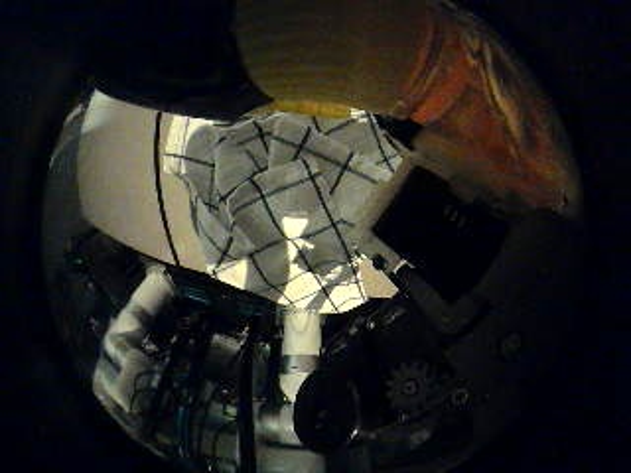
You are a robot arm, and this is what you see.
Question: Report the depth value at pixel <233, 186>. Round it. Reply in plain English.
Answer: Around 16cm.

Question: Report the depth value at pixel <219, 160>. Round it. Reply in plain English.
Answer: Around 15cm.

Question: Report the depth value at pixel <245, 304>. Round it. Reply in plain English.
Answer: Around 39cm.

